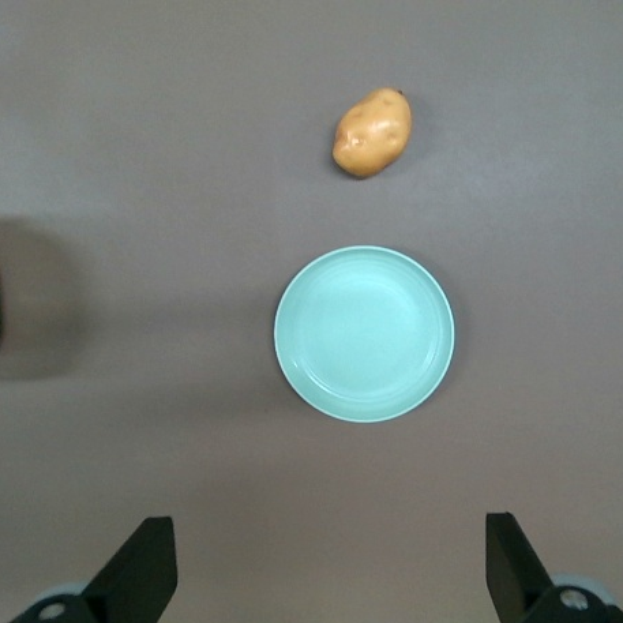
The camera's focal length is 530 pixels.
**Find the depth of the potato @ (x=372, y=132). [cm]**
approx. 52 cm

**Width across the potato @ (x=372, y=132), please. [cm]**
approx. 9 cm

